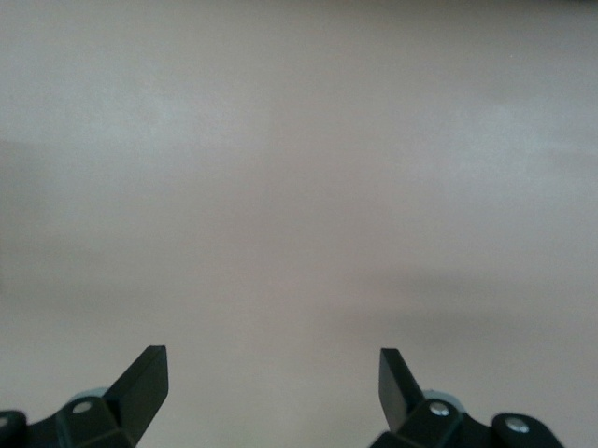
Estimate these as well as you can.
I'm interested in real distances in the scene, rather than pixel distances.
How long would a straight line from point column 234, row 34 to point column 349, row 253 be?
~38.2 centimeters
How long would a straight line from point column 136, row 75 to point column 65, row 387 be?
~53.1 centimeters
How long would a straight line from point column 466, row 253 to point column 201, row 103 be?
~48.6 centimeters
